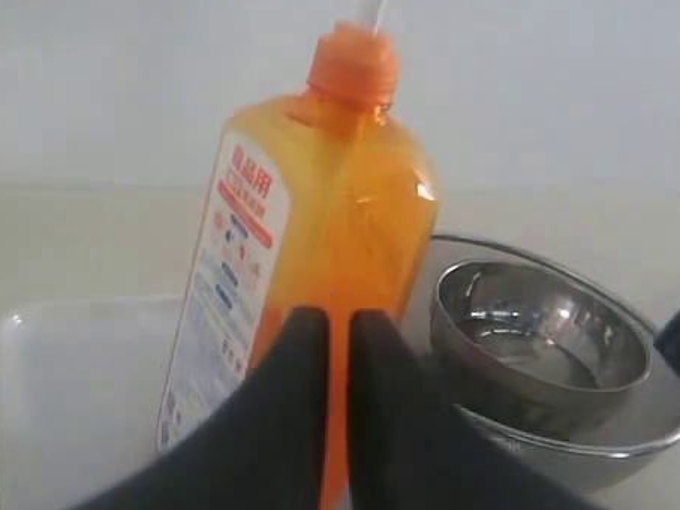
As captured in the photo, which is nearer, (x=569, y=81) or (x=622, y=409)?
(x=622, y=409)

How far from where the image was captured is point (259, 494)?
0.216ft

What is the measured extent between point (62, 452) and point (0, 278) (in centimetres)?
17.5

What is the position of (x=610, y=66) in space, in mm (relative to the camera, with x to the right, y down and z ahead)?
(293, -205, 786)

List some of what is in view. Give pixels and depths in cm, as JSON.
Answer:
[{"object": "bottle", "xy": [325, 196], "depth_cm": 27.5}]

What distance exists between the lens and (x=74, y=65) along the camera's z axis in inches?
23.11

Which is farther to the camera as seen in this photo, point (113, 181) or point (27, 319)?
point (113, 181)

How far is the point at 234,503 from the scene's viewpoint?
0.064 metres

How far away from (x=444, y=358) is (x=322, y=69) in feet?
0.763

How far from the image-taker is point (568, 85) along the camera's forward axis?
30.81 inches

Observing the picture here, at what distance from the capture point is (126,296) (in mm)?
526

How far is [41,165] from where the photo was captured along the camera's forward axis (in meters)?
0.629

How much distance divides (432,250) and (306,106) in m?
0.259

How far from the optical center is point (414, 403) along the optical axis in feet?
0.286

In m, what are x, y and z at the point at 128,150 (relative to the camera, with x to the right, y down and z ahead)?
(-0.186, -0.092, 0.647)

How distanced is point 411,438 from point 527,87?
0.739 m

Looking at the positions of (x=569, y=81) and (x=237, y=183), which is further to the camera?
(x=569, y=81)

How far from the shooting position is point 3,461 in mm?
385
